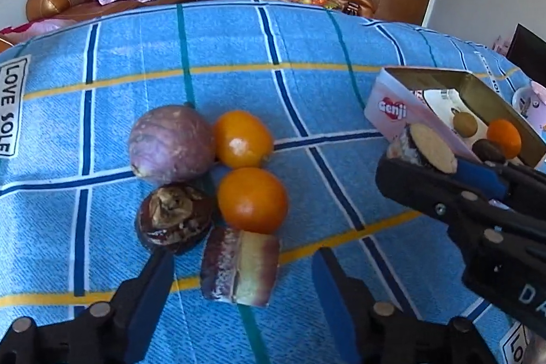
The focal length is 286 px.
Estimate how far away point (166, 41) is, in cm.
21.0
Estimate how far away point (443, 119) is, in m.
0.24
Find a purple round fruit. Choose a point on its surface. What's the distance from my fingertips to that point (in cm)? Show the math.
Where the fingertips would meet: pixel (241, 255), depth ≈ 13.1 cm
Purple round fruit: pixel (171, 142), depth ≈ 13.3 cm
Ahead = object depth - fingertip depth = 13.3 - 13.1 = 0.2 cm
Right of the fingertips ≈ -3.3 cm
Down from the fingertips ≈ -5.3 cm
Total distance = √(ahead² + right² + down²) = √(0.2² + (-3.3)² + (-5.3)²) = 6.2 cm
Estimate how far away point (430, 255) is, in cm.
14.2
